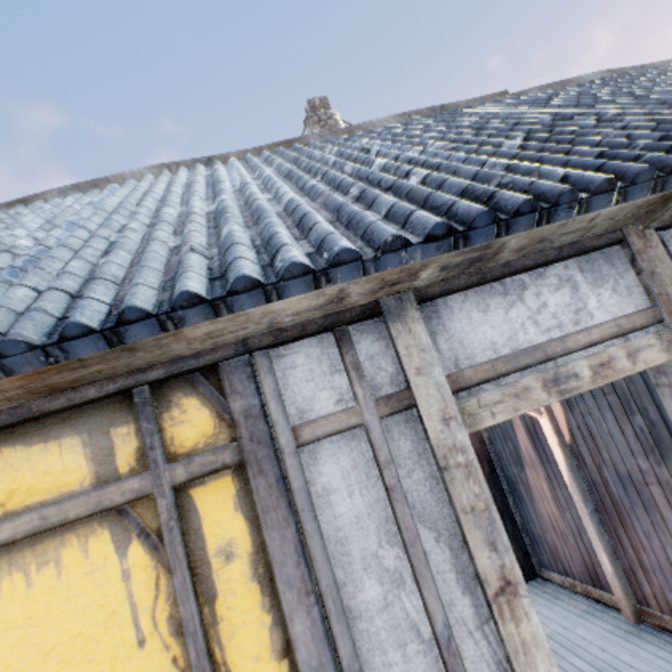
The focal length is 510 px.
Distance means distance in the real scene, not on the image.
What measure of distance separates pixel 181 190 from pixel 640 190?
11.3ft

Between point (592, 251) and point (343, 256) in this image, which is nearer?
point (343, 256)

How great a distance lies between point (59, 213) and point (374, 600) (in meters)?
3.84

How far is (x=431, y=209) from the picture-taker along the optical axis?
2236mm

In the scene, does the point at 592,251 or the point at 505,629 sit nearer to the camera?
the point at 505,629

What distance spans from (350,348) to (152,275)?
35.5 inches

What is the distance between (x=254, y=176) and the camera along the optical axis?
447 cm

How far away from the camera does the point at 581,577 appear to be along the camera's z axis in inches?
230

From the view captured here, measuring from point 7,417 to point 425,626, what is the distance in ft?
6.30

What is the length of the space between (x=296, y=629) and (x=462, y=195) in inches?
77.5

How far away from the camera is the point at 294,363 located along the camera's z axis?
2.39 m

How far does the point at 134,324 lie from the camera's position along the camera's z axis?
5.85ft

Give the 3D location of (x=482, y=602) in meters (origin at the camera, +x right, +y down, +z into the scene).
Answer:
(0.62, 1.10, 2.15)

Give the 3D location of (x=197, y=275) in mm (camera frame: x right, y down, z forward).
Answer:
(-515, -233, 1952)

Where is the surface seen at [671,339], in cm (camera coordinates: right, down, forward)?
(169, 1, 246)

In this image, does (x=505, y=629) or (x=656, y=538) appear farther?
(x=656, y=538)

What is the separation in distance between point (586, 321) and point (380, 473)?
128 centimetres

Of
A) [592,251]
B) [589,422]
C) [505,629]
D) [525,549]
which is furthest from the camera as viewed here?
[525,549]

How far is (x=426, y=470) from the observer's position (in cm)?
228

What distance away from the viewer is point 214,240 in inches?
102

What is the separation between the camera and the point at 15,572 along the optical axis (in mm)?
2133

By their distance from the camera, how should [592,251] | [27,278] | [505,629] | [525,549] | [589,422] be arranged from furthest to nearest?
[525,549], [589,422], [592,251], [27,278], [505,629]

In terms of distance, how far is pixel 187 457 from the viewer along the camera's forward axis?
7.43ft
